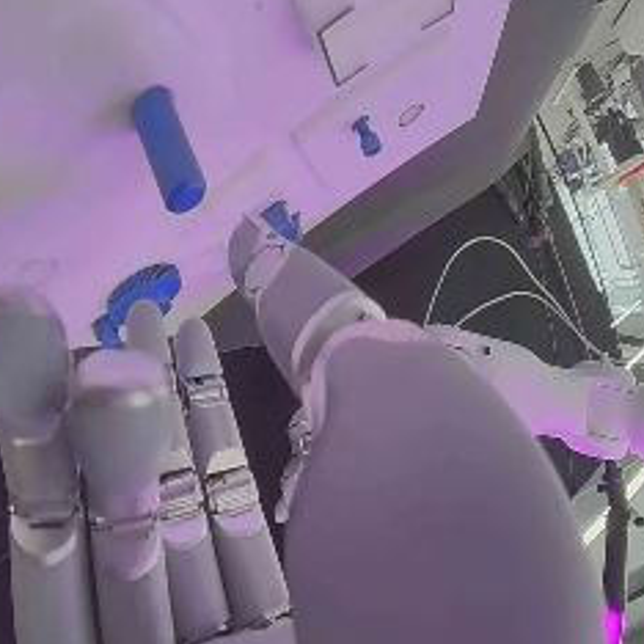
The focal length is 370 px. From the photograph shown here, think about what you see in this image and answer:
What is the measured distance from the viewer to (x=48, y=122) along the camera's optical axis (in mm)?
112

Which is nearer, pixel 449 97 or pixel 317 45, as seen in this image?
pixel 317 45

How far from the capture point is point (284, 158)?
0.239m

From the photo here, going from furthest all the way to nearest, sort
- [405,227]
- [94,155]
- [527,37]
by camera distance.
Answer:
[405,227]
[527,37]
[94,155]

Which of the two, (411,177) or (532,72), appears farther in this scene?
(411,177)

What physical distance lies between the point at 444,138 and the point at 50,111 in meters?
0.352

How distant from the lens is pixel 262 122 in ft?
0.647

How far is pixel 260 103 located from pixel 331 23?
5.9 cm

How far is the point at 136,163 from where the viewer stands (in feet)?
0.533

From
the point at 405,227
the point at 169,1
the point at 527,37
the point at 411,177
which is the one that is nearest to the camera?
the point at 169,1

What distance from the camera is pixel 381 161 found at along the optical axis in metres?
0.326

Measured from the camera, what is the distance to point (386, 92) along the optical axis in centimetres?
22.9

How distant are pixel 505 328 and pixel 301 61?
0.696 meters

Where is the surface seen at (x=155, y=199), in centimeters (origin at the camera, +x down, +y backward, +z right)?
(-5.8, -19.5, -9.2)

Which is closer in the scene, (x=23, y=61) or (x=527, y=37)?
(x=23, y=61)

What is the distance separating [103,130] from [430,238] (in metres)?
0.698

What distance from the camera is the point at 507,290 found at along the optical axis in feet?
2.397

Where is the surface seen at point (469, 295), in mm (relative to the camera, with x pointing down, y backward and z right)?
(-49, -742, 303)

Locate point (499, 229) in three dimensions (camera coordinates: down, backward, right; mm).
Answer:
(-164, -741, 372)

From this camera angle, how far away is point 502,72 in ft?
0.951

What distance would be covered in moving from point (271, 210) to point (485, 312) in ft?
1.963

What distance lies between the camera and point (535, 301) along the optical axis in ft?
2.361

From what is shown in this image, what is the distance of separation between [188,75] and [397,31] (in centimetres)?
9.4
